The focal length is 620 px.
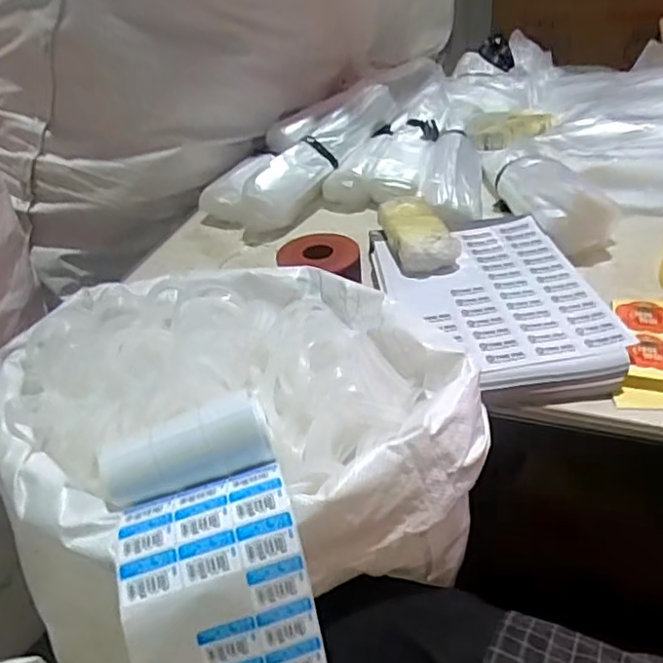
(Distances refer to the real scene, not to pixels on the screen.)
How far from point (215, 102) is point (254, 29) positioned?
0.414ft

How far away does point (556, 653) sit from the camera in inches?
16.11

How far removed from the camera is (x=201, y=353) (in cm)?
51.3

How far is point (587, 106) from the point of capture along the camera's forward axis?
101.2 cm

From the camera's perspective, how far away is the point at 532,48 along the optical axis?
1218 millimetres

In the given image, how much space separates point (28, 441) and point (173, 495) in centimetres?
14.0

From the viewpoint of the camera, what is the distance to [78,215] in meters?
0.977

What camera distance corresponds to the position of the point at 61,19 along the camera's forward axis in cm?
87.1

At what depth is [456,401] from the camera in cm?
45.1

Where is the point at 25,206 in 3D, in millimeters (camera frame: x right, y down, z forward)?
(-476, -195, 963)

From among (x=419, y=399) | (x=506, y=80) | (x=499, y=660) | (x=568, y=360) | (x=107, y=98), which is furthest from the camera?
(x=506, y=80)

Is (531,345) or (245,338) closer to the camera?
(245,338)

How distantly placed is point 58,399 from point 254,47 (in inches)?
27.40

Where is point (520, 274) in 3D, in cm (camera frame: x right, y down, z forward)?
(21.1, -6.4, 69.4)

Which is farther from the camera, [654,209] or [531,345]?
[654,209]

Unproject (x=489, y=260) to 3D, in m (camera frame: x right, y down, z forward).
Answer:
(0.185, -0.082, 0.721)

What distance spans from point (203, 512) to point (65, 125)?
76.7cm

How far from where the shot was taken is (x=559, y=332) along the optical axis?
602mm

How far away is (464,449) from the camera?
0.440 meters

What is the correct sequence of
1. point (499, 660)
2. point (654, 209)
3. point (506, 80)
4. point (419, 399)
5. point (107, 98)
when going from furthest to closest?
point (506, 80) > point (107, 98) > point (654, 209) > point (419, 399) > point (499, 660)

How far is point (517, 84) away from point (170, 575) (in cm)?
107.4

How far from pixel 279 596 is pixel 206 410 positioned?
0.438 ft

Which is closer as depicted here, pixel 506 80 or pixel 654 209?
pixel 654 209
